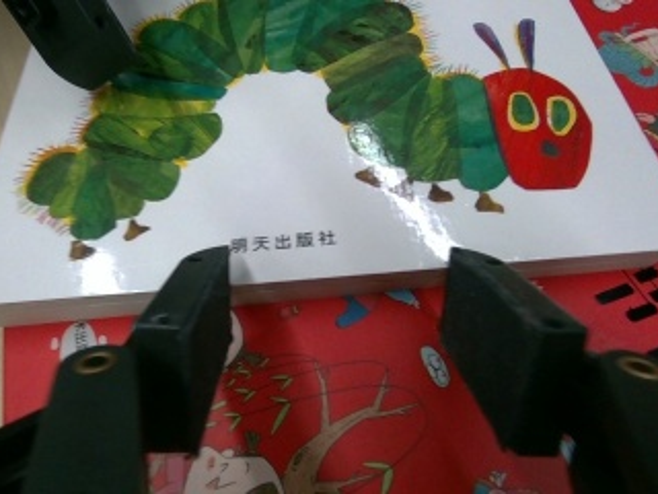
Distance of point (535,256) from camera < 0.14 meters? yes
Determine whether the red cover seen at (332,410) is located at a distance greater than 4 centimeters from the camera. yes
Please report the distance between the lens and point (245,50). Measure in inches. 5.2 inches
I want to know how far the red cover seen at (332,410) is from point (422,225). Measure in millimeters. 47 millimeters
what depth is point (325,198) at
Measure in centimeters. 10.1 centimeters
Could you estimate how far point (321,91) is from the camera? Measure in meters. 0.121 meters
